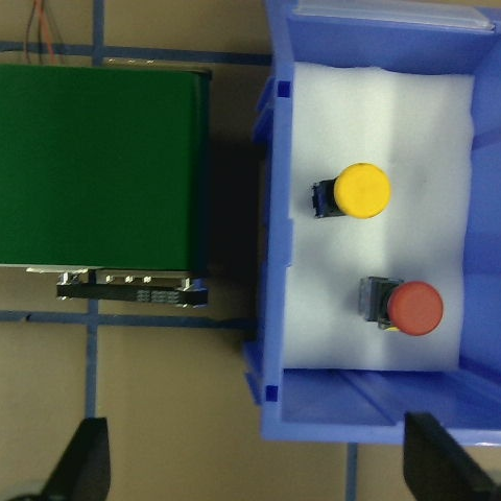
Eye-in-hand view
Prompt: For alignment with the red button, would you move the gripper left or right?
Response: right

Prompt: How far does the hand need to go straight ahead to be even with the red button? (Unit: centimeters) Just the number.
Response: 17.4

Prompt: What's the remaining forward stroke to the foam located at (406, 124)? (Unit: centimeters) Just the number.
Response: 26.7

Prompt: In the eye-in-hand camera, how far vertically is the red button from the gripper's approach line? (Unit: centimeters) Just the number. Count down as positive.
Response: -0.3

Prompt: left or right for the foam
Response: right

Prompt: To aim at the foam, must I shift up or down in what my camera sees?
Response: up

